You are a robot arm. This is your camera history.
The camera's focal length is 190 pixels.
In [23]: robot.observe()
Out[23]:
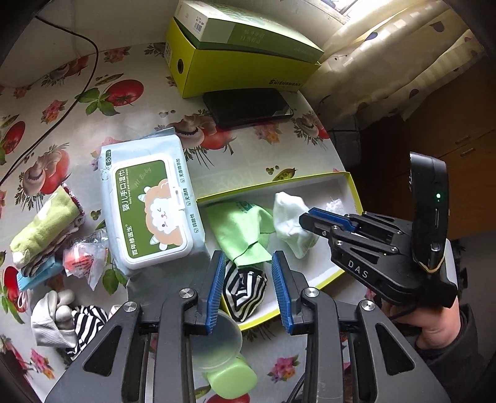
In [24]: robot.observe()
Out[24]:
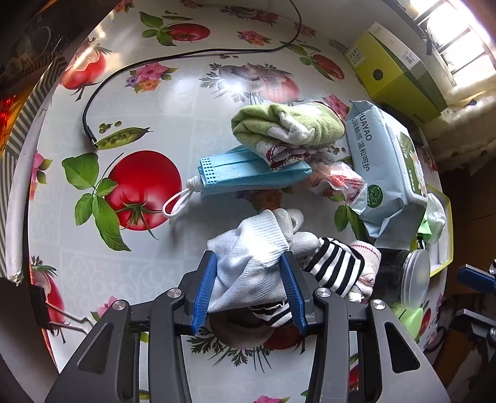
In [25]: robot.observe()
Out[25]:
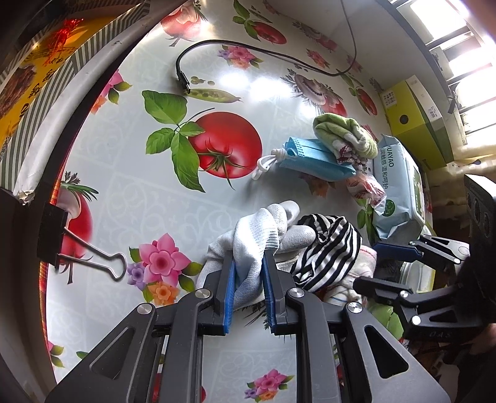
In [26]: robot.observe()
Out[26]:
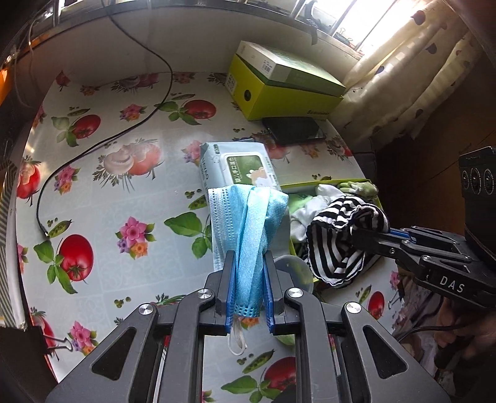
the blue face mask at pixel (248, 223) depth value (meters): 0.112
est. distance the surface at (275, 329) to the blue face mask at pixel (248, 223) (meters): 0.062
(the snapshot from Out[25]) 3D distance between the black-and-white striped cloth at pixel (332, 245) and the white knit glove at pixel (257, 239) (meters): 0.082
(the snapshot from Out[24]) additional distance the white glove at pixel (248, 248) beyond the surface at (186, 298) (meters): 0.039
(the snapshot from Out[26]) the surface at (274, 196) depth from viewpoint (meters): 0.121
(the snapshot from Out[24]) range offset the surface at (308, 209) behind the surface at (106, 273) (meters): 0.057
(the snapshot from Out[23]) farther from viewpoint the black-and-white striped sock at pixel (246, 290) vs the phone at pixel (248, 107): phone
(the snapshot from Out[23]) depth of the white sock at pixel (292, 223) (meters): 0.225
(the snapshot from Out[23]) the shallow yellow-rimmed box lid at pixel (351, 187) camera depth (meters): 0.321
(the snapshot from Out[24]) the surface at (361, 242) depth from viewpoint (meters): 0.153
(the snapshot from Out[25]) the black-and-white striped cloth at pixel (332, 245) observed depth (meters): 0.156
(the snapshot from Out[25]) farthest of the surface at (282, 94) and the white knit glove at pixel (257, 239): surface at (282, 94)
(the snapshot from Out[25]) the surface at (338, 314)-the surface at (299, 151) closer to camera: surface at (338, 314)
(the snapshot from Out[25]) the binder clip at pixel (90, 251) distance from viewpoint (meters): 0.110
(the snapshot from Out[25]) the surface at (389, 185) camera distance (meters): 0.213
